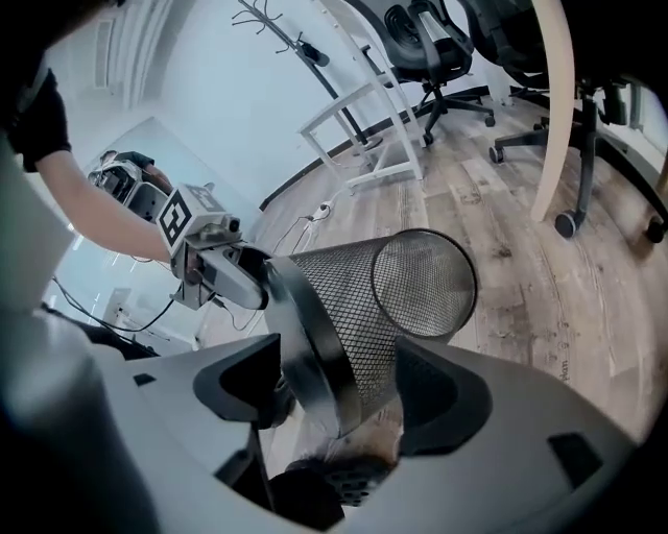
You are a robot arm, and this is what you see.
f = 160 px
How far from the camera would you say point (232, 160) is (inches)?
That's 69.3 inches.

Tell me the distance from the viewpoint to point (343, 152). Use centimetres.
The depth is 148.6 centimetres.

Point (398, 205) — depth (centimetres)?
Approximately 58.1 centimetres.

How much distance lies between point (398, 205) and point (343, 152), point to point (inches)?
That's roughly 52.2 inches.

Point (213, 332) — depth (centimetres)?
Somewhere near 105.6 centimetres.

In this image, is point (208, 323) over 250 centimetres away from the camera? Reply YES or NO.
NO

